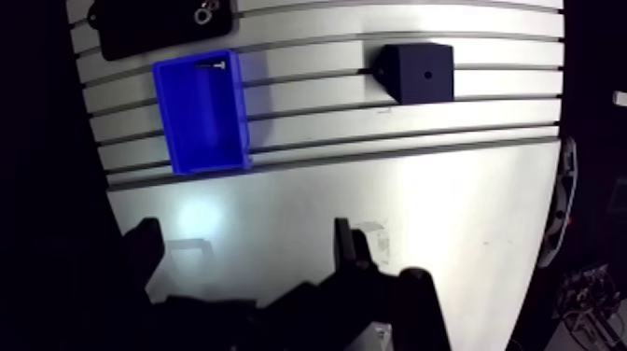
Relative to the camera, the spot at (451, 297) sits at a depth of 25.8 in.
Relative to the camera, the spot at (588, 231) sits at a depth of 73.4 in.
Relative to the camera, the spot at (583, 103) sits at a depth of 59.0 in.
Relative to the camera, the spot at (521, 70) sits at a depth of 19.0 in.
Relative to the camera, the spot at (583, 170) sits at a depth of 65.8 in.
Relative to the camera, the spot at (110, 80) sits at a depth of 18.5 in.
